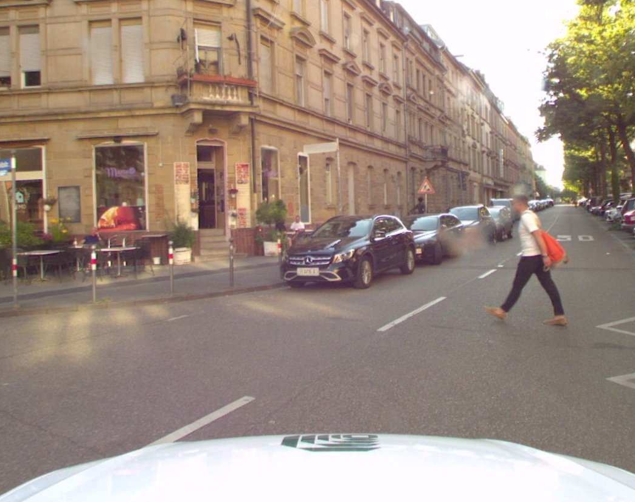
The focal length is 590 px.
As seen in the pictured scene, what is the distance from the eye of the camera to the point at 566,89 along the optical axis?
2876 cm

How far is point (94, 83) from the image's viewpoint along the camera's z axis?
18452 millimetres

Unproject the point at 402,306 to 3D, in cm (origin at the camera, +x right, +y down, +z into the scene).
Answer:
(134, 85, 942)

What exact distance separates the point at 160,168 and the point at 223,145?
2222mm

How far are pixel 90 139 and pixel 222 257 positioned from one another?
18.2 feet

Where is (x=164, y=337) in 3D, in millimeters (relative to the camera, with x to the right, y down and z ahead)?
(-2047, 1115, 7962)

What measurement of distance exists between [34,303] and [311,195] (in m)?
14.1

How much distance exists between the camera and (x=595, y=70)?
62.4ft

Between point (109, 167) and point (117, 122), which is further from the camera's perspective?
point (109, 167)

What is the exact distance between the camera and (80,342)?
785cm

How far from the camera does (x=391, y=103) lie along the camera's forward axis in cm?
3519

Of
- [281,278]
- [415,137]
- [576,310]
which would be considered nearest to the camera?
[576,310]

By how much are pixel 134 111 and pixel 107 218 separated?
3.44 metres

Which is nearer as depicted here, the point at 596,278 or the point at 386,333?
the point at 386,333

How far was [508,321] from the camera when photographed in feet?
26.2

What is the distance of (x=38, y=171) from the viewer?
18520 mm

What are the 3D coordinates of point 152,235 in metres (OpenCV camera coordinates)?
(-4.95, -0.48, 17.62)

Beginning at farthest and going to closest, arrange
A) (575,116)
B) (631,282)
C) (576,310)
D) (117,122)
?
1. (575,116)
2. (117,122)
3. (631,282)
4. (576,310)

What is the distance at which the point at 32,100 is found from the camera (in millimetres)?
18553

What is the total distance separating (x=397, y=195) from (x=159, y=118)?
66.6 ft

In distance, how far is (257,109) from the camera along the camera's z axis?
20.0 meters

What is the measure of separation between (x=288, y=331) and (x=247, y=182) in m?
12.2
